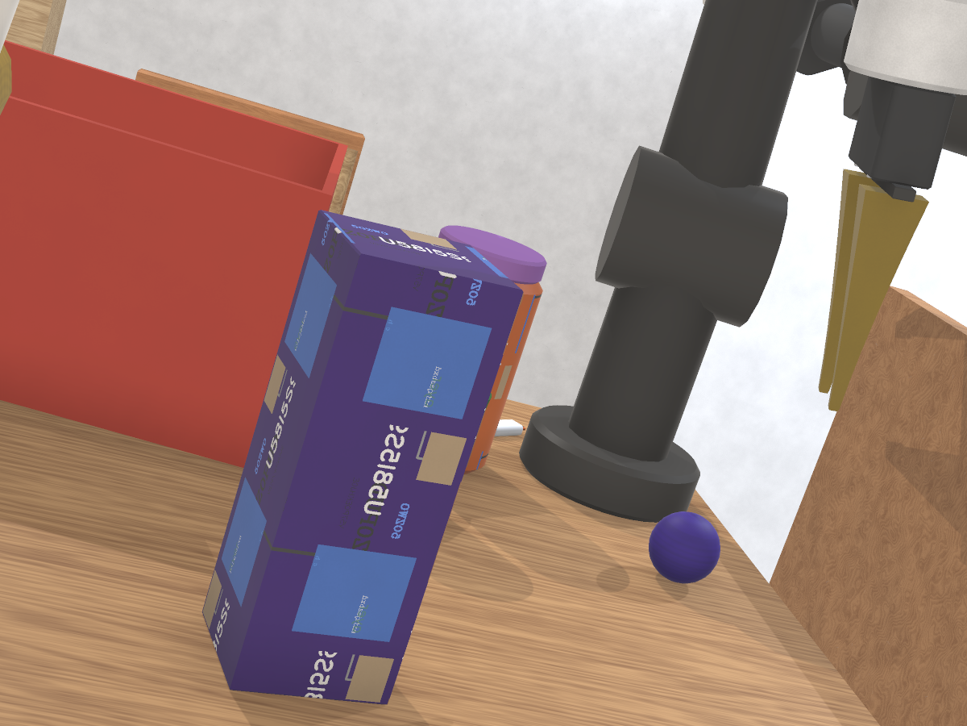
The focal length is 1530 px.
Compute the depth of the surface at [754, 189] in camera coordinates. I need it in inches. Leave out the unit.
39.8
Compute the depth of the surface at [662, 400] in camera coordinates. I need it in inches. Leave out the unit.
40.5
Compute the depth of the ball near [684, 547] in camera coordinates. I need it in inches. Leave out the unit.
36.2
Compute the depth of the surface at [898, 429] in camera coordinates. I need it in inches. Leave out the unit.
46.5
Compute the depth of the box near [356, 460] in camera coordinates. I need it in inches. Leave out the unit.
25.0
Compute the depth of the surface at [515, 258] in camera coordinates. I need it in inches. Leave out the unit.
37.9
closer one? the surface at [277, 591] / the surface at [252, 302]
surface at [277, 591]
